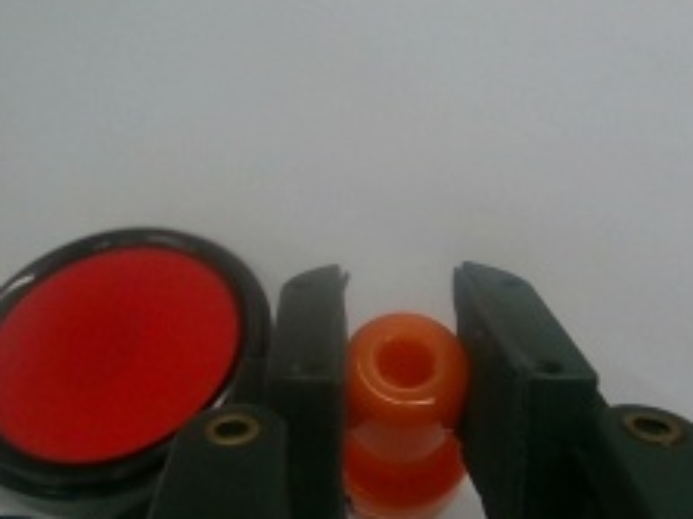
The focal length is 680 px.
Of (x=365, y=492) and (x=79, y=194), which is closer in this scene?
(x=365, y=492)

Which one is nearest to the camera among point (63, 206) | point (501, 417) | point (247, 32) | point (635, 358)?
point (501, 417)

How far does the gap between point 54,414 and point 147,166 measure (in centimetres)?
9.2

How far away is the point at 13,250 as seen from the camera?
183 millimetres

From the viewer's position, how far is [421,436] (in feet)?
0.30

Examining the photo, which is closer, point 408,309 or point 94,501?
point 94,501

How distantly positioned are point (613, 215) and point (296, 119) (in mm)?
98

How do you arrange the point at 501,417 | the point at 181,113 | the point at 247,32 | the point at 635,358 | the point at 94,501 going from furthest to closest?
the point at 247,32
the point at 181,113
the point at 635,358
the point at 94,501
the point at 501,417

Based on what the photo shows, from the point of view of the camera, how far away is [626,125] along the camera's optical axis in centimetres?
20.1

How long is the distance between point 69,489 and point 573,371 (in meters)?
0.10

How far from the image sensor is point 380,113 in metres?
0.21

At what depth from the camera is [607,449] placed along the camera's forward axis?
0.07 m

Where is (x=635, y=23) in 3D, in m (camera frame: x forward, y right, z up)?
(0.237, 0.100, 0.082)

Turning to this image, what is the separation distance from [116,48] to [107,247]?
116 millimetres

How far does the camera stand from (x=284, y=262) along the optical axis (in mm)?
174

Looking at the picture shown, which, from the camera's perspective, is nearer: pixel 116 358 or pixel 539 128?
pixel 116 358

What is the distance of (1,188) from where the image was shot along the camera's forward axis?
20.1cm

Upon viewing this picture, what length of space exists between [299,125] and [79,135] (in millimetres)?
71

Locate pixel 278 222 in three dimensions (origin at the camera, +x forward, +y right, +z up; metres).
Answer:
(0.184, -0.019, 0.010)

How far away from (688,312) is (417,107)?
0.10 metres

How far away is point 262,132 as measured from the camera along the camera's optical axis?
0.21 metres

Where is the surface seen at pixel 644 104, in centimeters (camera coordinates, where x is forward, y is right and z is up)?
(20.7, 9.0, 4.7)

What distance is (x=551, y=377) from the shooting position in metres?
0.07
